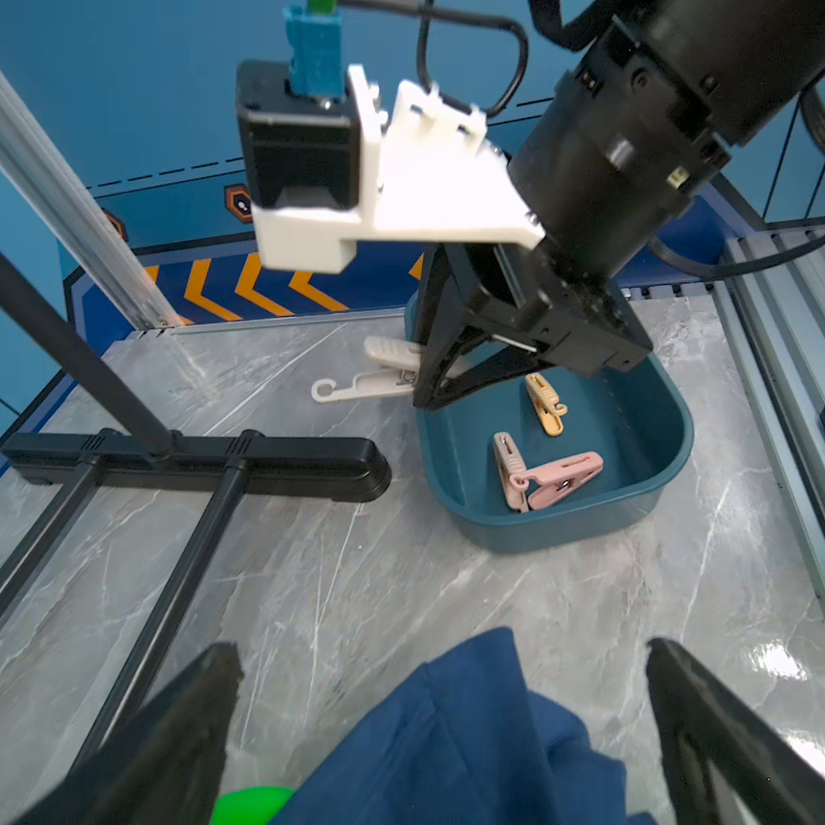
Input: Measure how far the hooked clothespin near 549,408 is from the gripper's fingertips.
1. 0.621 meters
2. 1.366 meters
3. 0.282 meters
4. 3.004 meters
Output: 3.
